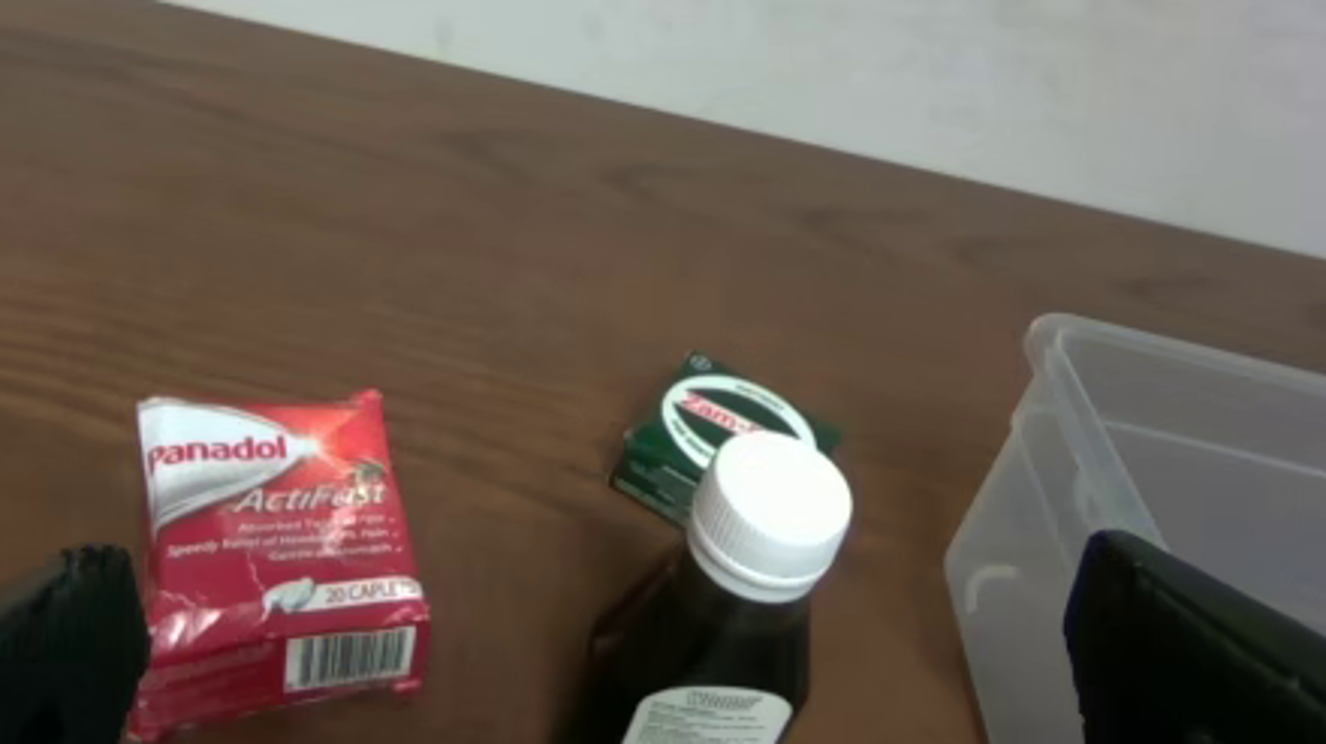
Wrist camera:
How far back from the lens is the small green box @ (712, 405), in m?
0.348 metres
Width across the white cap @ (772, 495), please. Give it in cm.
2.9 centimetres
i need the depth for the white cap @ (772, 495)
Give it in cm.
19.5 centimetres
